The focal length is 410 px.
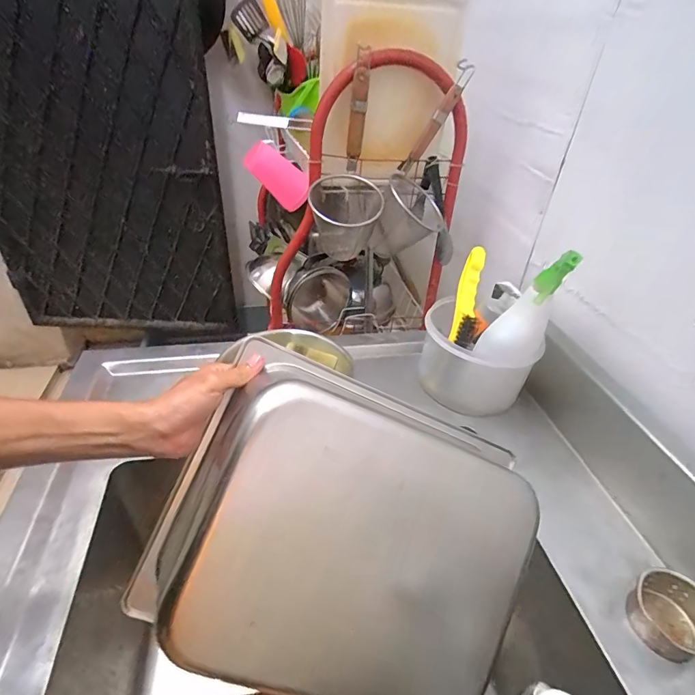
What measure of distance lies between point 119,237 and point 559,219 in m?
1.686

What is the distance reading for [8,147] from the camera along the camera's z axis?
1.498m

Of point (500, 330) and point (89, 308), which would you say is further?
point (89, 308)

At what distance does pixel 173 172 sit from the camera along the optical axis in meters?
1.577

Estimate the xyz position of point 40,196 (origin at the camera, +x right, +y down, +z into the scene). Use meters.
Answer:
(-1.200, -0.589, 1.606)

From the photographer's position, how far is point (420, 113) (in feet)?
2.517

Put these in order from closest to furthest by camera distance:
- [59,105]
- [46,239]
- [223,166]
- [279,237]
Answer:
1. [279,237]
2. [59,105]
3. [46,239]
4. [223,166]

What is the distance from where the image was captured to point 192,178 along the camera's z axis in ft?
5.123

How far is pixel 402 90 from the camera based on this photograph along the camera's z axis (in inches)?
29.72

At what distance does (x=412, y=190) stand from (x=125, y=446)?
29.08 inches

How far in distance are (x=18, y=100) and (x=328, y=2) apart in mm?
1398

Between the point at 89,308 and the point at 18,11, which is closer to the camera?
the point at 18,11

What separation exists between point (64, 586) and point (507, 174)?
38.63 inches

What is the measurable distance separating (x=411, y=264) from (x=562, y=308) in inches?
22.99

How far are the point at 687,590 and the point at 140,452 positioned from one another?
548 mm

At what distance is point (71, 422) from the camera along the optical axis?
1.059 ft

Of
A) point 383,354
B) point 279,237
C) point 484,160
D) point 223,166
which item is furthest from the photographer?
point 223,166

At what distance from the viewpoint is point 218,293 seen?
1811 mm

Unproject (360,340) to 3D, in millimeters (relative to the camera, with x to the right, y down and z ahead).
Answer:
(24, -13, 770)

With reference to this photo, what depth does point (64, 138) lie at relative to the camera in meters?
1.543

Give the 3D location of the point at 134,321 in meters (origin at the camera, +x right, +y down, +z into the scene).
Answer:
(-0.973, -0.120, 1.873)

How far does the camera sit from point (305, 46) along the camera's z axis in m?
1.114

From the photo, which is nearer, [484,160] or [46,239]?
[484,160]
